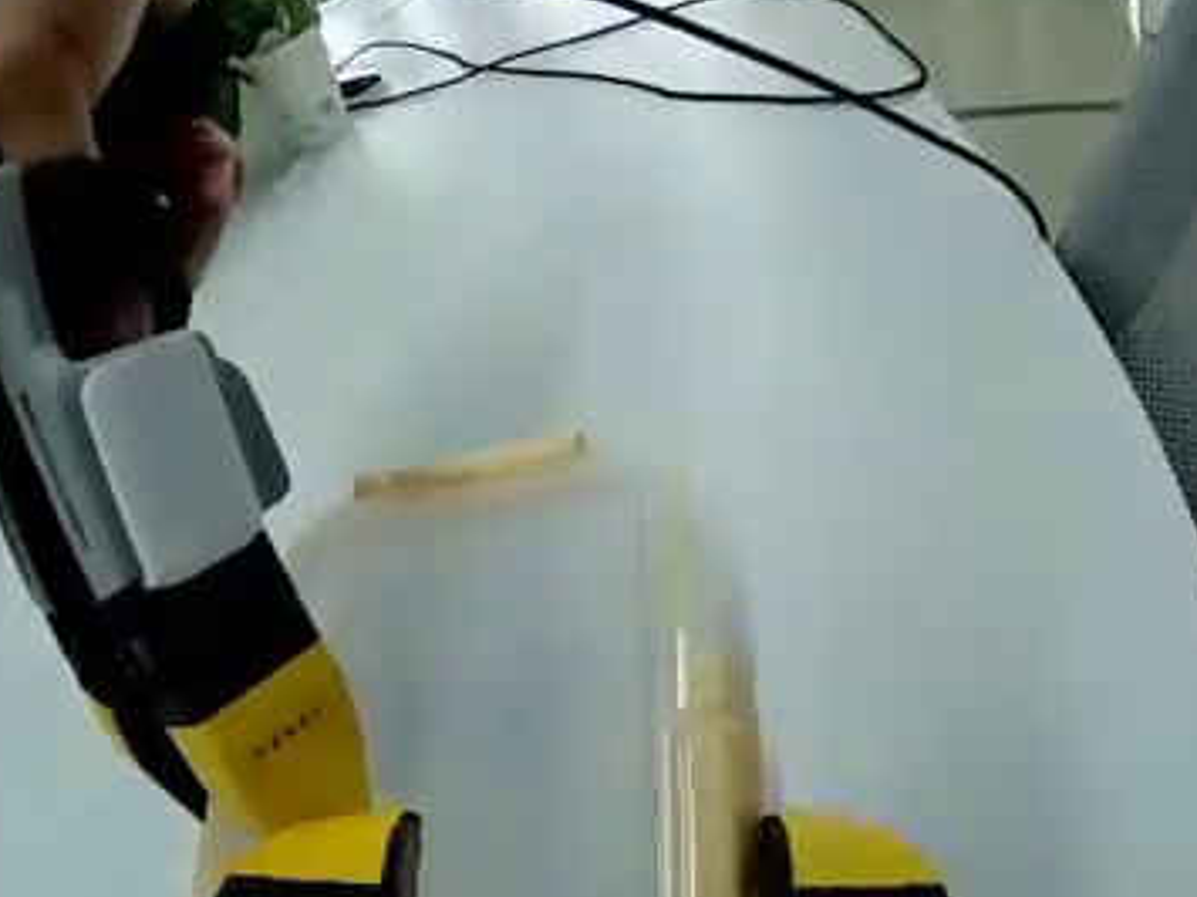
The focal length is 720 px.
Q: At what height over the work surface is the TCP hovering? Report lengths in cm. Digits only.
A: 6.8
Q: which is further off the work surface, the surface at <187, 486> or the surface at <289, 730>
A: surface at <187, 486>
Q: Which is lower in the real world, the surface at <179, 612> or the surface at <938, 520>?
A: surface at <938, 520>
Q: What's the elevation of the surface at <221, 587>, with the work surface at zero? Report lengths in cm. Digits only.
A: 13.0
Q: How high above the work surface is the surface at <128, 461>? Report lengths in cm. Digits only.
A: 15.3
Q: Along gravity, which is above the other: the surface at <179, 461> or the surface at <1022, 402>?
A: surface at <179, 461>
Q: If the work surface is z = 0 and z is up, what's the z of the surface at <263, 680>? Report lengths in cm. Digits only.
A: 11.8
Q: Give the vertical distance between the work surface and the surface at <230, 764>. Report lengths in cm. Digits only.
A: 11.6
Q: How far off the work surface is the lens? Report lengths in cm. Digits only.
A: 19.1
